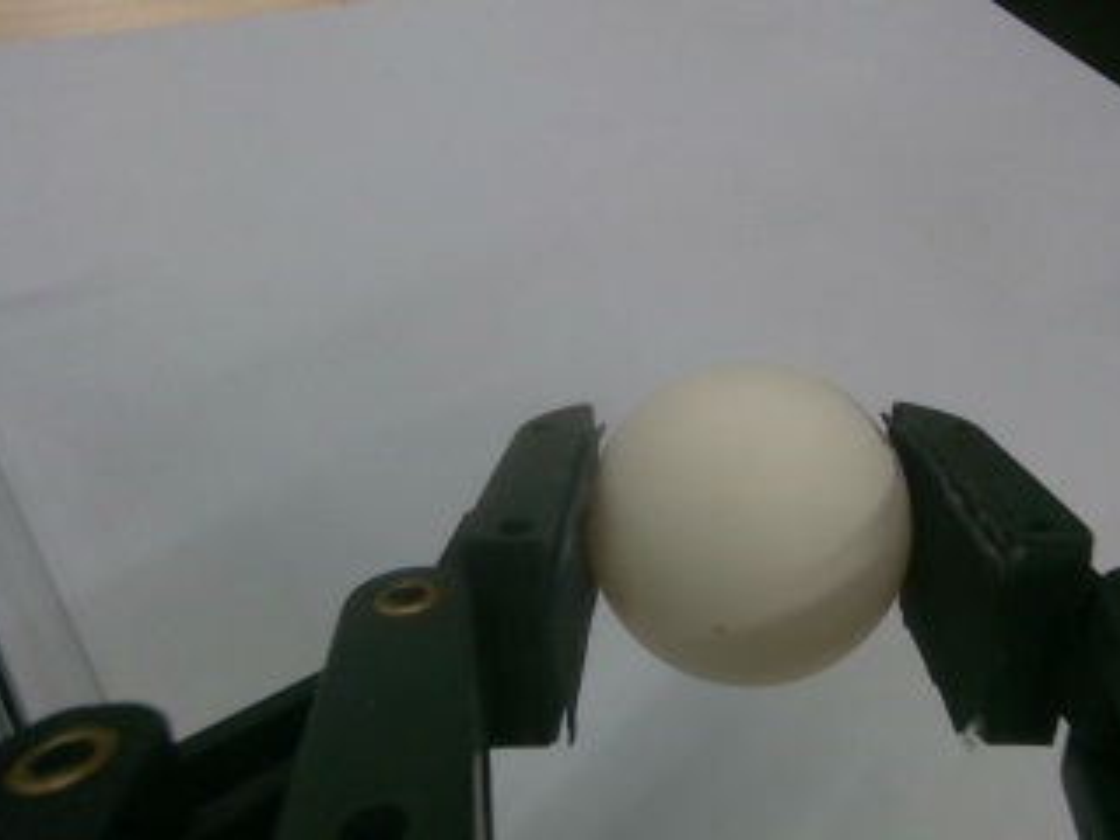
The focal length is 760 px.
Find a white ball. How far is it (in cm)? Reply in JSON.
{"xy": [747, 498], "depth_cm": 6.8}
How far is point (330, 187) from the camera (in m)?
0.25
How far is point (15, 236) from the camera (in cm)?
21.0
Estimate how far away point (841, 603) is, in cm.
7.7
